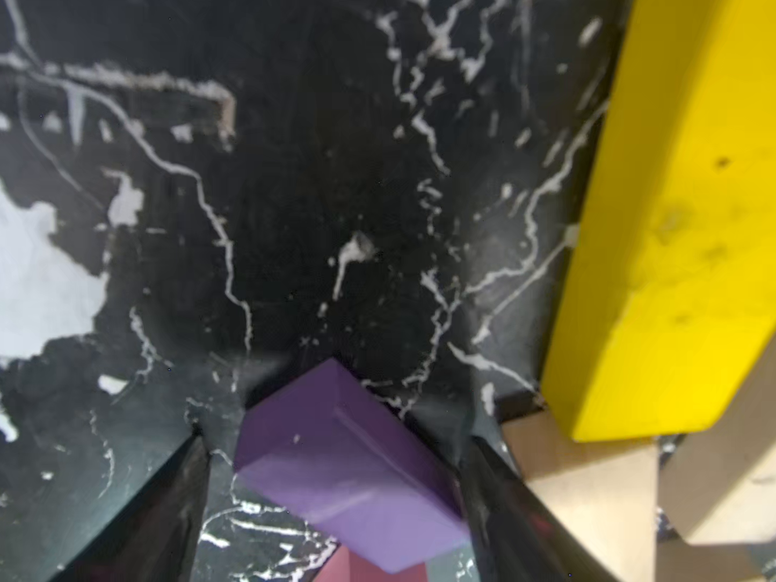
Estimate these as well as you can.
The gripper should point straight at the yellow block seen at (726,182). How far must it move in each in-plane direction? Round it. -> Correction is 5 cm to the right and 7 cm up.
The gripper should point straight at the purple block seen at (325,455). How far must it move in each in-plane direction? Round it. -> Correction is 0 cm to the left and 2 cm up.
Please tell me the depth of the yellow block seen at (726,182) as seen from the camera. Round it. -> The camera is 5 cm from the yellow block seen at (726,182).
